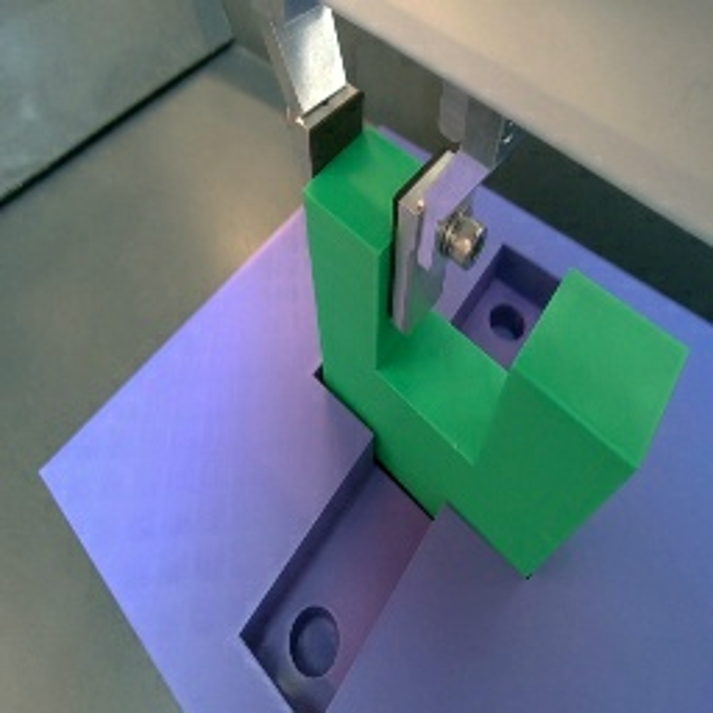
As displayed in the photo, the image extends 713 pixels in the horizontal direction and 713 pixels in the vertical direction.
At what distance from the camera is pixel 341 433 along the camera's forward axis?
18.0 centimetres

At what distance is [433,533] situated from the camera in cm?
16.1

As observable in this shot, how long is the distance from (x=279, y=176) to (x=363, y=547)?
0.236m

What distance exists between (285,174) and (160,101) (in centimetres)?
14.8

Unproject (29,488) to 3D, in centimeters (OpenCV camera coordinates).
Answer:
(-17.1, 5.3, 23.0)

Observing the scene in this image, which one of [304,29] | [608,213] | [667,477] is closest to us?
[304,29]

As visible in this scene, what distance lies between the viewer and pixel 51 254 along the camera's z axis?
30.8 cm

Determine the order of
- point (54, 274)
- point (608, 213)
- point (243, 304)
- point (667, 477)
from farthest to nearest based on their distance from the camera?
point (54, 274) > point (608, 213) > point (243, 304) > point (667, 477)

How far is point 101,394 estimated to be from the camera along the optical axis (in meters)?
0.256

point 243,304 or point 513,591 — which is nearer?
point 513,591

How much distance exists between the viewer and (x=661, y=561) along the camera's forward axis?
15.4cm

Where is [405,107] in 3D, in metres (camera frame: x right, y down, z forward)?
(0.045, -0.147, 0.341)

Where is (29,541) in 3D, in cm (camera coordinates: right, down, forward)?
(-16.2, 7.1, 21.8)

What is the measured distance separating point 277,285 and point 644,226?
22.9 centimetres

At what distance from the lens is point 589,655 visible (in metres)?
0.141

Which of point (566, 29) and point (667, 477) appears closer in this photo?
point (566, 29)

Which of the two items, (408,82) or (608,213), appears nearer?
(608,213)

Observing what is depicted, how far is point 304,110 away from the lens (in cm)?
12.8

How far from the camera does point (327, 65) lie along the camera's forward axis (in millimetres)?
128

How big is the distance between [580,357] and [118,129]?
401 mm

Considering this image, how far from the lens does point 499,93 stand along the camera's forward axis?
0.237ft

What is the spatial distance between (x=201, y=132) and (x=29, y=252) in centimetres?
14.8

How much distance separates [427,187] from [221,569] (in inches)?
4.77
